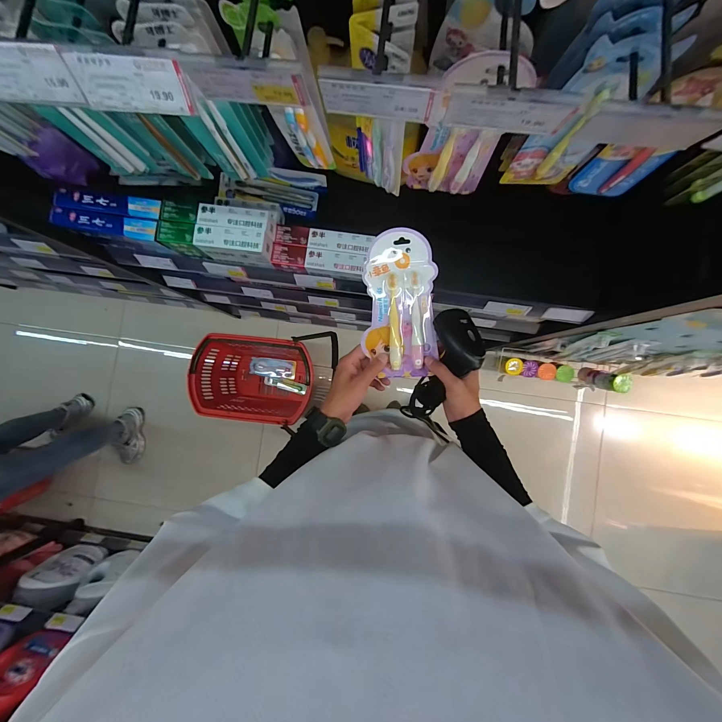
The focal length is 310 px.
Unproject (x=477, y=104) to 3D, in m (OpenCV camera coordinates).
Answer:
(0.095, -0.210, 0.253)

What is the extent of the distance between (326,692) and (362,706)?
1.9 cm

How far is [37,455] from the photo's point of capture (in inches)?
39.62

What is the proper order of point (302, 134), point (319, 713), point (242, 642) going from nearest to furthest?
point (319, 713), point (242, 642), point (302, 134)

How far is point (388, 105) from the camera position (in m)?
0.270

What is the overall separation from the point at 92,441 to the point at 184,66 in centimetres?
146.6

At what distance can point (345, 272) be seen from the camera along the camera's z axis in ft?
2.255

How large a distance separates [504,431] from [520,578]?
51.14 inches

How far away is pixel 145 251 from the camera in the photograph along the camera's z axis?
2.409 feet

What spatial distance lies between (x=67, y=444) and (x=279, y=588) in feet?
4.460

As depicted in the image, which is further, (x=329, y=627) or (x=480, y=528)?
(x=480, y=528)

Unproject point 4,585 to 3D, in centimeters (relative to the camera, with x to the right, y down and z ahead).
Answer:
(-135.0, 85.0, 117.0)

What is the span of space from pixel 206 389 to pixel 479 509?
1.180 meters

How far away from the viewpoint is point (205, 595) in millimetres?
221

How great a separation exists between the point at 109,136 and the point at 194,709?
2.133 feet

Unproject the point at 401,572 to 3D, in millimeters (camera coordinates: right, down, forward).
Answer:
(29, 151, 221)

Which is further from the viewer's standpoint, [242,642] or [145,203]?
[145,203]

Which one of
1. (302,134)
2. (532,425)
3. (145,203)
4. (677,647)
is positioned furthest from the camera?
(532,425)

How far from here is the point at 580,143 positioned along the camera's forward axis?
0.385 meters

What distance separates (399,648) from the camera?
173 millimetres

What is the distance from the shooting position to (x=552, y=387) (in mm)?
1332

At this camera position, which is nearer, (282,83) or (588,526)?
(282,83)

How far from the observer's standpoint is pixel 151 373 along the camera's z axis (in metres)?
1.569
